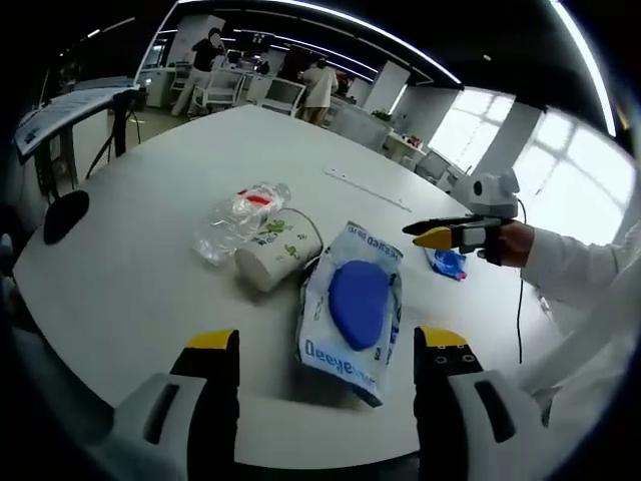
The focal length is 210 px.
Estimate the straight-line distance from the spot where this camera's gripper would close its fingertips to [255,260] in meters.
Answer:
0.095

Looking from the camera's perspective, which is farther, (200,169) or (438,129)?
(438,129)

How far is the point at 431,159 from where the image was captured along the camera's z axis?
2785mm

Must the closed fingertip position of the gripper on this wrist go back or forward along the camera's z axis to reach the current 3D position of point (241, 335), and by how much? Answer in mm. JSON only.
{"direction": "forward", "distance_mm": 48}

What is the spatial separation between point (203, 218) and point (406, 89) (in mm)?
7093

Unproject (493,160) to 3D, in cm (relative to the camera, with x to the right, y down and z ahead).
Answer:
(242.3, -113.2, 221.9)

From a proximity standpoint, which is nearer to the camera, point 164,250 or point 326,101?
point 164,250

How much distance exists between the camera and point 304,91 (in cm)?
218.0

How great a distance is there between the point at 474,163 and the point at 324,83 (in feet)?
8.436

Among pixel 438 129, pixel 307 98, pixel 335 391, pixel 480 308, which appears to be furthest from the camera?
pixel 438 129

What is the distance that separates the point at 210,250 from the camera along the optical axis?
0.210 metres

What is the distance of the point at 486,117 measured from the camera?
2407 millimetres

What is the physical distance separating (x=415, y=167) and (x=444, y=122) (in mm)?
1891

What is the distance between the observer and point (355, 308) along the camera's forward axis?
0.672 feet

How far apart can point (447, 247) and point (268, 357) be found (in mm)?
236

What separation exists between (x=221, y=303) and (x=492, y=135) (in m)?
3.848

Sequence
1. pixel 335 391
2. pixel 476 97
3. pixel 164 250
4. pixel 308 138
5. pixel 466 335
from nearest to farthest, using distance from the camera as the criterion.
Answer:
pixel 335 391 < pixel 164 250 < pixel 466 335 < pixel 308 138 < pixel 476 97

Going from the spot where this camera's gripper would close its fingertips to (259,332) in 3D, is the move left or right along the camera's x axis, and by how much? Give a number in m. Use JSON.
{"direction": "left", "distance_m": 0.063}

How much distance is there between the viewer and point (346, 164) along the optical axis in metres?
0.659

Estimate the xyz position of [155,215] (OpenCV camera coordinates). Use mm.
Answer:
(-233, -30, 216)

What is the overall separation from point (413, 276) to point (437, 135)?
459.3 cm

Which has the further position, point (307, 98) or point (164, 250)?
point (307, 98)

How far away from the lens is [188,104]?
2.361 metres

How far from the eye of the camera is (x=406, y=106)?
5209 mm

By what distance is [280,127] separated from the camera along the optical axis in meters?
0.718

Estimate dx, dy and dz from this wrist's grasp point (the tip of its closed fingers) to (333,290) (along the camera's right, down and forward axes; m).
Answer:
(0.008, 0.001, 0.083)

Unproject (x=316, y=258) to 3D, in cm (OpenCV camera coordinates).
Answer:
(-1.3, 2.4, 25.4)
